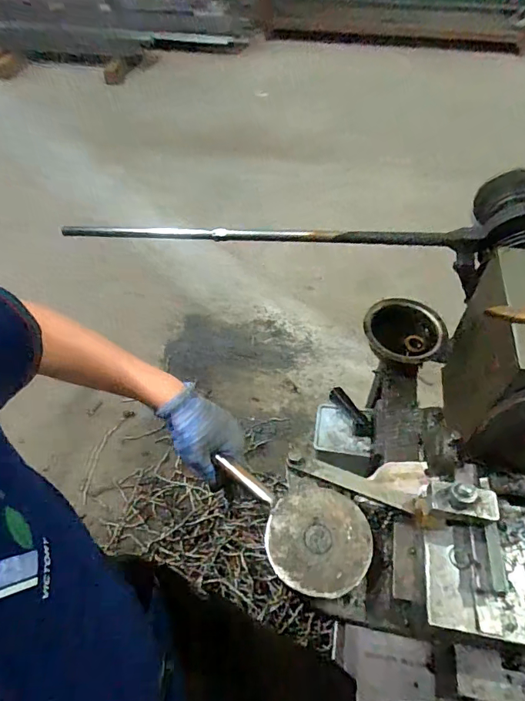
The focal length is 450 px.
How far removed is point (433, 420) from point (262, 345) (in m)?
1.07

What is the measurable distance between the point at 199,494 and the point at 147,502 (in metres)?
0.16

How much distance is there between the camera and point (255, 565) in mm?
1144

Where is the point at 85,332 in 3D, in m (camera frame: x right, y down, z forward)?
(-0.180, -0.018, 0.460)

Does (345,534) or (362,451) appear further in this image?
(362,451)

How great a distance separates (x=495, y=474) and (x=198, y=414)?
1.184 ft

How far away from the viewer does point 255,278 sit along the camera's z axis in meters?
1.92

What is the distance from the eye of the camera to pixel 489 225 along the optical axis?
0.62 metres

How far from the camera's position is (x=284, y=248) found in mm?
1756

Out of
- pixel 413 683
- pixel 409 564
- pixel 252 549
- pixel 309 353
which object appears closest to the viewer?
pixel 409 564

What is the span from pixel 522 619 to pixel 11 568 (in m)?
0.38

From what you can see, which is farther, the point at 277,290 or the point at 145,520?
the point at 277,290

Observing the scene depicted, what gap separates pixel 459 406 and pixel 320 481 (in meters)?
0.30

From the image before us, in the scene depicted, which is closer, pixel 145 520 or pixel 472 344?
pixel 472 344

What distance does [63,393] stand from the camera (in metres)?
1.51

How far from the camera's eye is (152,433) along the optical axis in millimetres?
1493

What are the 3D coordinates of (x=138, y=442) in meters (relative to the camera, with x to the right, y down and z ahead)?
(-0.408, 0.302, 1.491)

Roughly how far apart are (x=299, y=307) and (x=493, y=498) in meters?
1.57

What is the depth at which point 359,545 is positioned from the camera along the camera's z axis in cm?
42.4

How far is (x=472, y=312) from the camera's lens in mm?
578

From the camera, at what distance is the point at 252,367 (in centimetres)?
167.2

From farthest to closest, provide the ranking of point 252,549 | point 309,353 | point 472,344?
1. point 309,353
2. point 252,549
3. point 472,344

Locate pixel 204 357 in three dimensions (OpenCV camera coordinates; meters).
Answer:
(-0.214, 0.027, 1.674)
